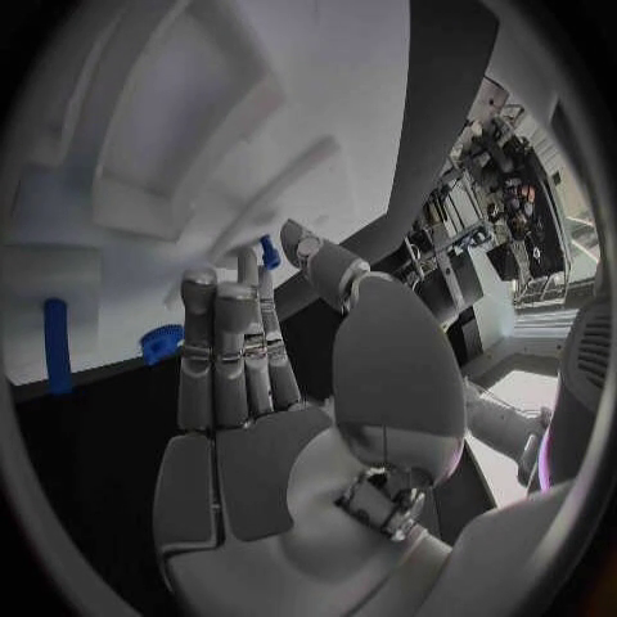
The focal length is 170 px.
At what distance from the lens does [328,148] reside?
0.267ft

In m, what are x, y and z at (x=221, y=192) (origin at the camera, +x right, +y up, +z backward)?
(-0.044, 0.050, -0.079)

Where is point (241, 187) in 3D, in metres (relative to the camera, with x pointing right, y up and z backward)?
(-0.035, 0.054, -0.084)

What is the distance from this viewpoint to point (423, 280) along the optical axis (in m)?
1.035

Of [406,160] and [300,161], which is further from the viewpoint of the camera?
[406,160]

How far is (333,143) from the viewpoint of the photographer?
8.1cm

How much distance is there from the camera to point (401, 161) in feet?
0.413

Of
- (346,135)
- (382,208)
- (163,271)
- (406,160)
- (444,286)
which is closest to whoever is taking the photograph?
(346,135)

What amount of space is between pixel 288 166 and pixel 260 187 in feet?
0.062

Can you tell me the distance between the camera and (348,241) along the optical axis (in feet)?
0.856

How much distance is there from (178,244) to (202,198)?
34mm

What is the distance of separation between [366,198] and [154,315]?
24.0 centimetres

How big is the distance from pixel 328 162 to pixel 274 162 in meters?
0.032

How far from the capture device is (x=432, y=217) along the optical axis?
3.641ft

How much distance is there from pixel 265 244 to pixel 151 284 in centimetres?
9.5

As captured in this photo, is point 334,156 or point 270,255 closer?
point 334,156

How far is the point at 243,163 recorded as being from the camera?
7.1 cm

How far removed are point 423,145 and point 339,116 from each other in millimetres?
113

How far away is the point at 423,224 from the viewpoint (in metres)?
1.122

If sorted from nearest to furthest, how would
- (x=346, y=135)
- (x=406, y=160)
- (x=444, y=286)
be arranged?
(x=346, y=135), (x=406, y=160), (x=444, y=286)

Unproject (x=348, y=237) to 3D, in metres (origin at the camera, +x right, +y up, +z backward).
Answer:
(0.068, 0.085, -0.248)

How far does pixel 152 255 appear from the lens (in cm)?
8.2
